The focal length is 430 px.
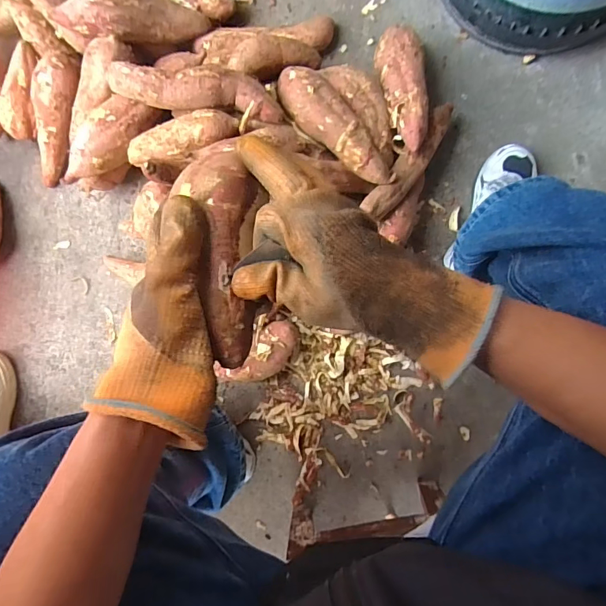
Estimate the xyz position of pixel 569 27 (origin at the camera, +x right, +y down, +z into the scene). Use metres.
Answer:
(0.420, -0.434, 0.683)

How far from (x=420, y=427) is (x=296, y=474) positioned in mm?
235

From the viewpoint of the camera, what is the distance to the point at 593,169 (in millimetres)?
778

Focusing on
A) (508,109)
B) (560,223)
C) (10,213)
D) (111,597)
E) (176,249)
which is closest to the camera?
(176,249)

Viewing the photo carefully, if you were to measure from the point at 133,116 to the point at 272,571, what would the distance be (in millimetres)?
645

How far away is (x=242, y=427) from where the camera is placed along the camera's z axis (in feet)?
2.582

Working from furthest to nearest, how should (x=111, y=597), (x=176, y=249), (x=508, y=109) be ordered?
1. (x=508, y=109)
2. (x=111, y=597)
3. (x=176, y=249)

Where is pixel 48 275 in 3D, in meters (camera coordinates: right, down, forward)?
(-0.324, -0.035, 0.550)

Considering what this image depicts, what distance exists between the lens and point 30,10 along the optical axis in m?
0.677

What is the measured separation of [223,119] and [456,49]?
450 mm

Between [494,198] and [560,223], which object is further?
[494,198]

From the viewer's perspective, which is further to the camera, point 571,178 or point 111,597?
point 571,178

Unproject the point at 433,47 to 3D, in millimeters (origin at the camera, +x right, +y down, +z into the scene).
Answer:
(234, -458, 776)

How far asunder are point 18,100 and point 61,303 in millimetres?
404

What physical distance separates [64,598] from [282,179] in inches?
11.53

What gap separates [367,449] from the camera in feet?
2.536

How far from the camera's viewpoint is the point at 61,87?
690 mm

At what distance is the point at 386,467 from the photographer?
2.536 ft

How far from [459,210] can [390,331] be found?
0.553 meters

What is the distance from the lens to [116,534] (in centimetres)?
28.3

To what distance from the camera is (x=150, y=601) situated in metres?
0.322

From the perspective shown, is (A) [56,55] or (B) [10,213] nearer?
(B) [10,213]

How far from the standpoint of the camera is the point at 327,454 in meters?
0.768
